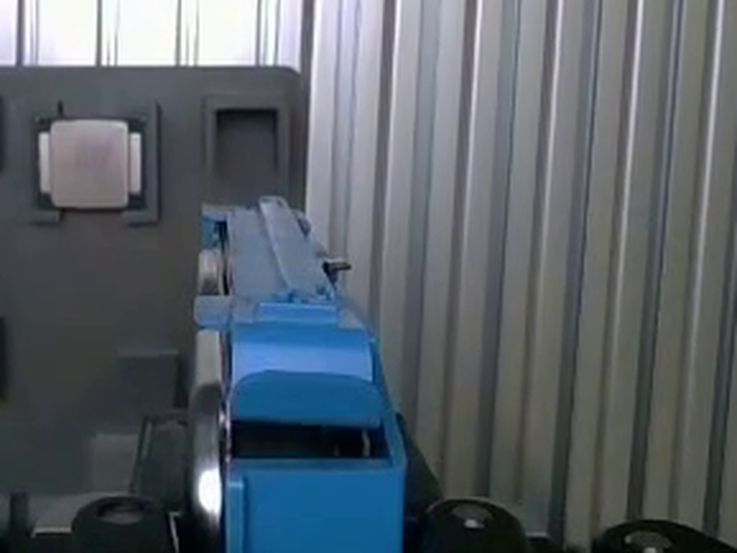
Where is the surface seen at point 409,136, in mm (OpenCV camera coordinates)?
(19, -70, 505)

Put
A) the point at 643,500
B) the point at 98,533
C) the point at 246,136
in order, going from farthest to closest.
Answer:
the point at 643,500 → the point at 246,136 → the point at 98,533

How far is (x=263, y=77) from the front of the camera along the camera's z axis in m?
0.482

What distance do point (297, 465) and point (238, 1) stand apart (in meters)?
0.393

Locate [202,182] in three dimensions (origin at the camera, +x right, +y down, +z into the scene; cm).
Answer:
(-8.1, -4.6, 48.6)

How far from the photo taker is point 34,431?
50.1 centimetres

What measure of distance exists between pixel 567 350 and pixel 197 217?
0.200m

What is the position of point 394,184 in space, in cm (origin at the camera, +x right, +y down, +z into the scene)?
(1.2, -4.6, 50.9)

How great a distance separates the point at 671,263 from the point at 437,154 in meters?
0.132

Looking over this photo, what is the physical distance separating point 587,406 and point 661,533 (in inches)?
16.92

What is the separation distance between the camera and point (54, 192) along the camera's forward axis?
46.5 cm

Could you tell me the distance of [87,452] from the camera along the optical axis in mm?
508

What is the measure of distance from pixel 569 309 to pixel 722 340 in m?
0.081

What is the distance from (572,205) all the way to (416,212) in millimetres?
78

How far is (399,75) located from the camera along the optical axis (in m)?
0.499

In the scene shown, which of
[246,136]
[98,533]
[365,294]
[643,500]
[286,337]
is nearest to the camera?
[98,533]

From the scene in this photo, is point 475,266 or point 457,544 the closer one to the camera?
point 457,544

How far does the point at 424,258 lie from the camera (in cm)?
52.1

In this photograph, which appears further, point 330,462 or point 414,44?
point 414,44

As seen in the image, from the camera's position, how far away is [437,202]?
0.514m

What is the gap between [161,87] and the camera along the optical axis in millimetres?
474

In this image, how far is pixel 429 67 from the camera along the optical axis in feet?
1.646
